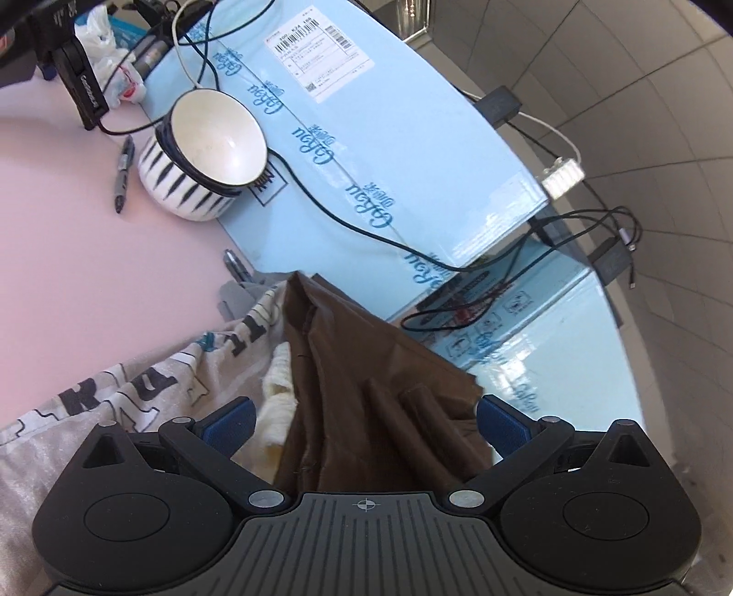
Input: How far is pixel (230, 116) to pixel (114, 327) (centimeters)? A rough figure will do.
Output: 24 cm
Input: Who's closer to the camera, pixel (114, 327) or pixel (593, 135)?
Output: pixel (114, 327)
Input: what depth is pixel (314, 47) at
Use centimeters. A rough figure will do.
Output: 28 cm
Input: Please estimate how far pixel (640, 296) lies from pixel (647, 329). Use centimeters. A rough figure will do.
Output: 59 cm
